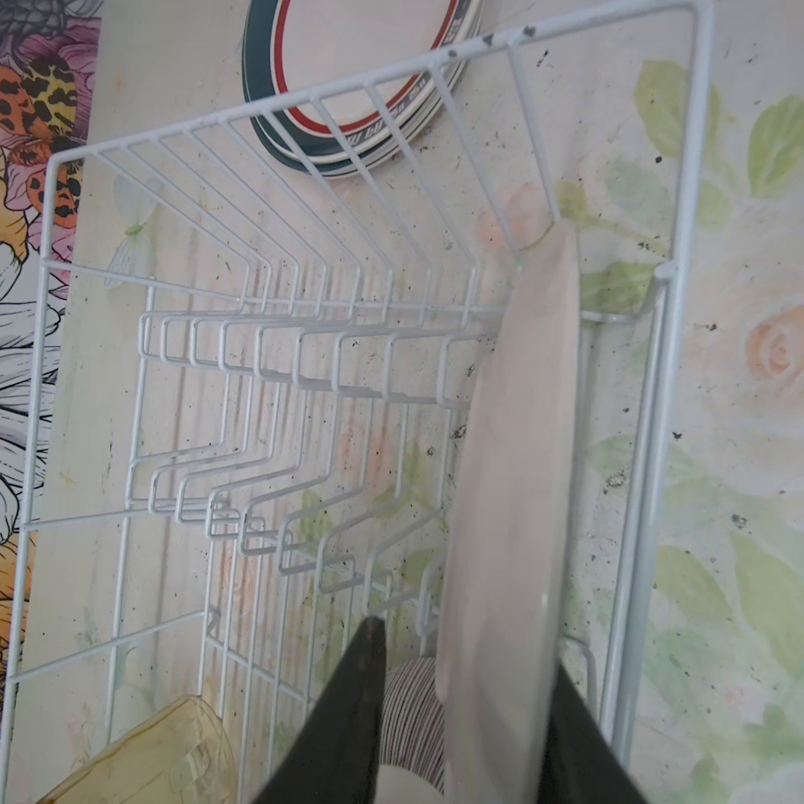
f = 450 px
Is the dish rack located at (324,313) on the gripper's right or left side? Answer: Left
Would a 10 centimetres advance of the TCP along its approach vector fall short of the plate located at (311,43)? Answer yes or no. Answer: Yes
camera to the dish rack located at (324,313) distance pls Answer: About 30.8 centimetres
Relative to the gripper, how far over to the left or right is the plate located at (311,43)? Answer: Left by 8.3 centimetres
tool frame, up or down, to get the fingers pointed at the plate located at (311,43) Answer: Up
